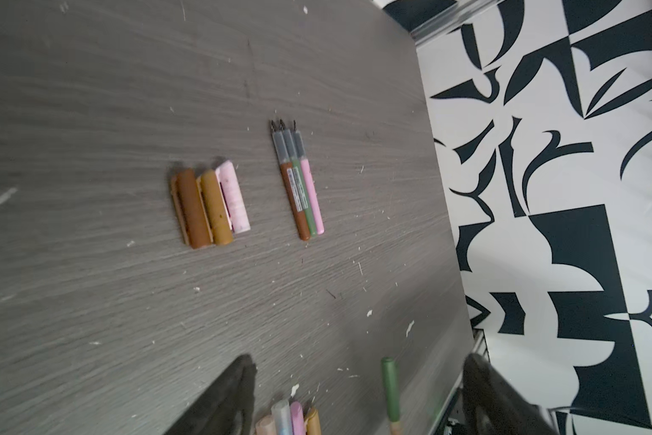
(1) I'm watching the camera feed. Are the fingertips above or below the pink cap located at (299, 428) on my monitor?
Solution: above
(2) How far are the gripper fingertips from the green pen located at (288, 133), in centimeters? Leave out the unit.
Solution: 25.7
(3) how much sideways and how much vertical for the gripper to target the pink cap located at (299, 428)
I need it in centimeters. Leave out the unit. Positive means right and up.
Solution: (-4.9, -18.8)
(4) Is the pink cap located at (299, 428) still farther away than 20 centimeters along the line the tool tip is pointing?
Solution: no
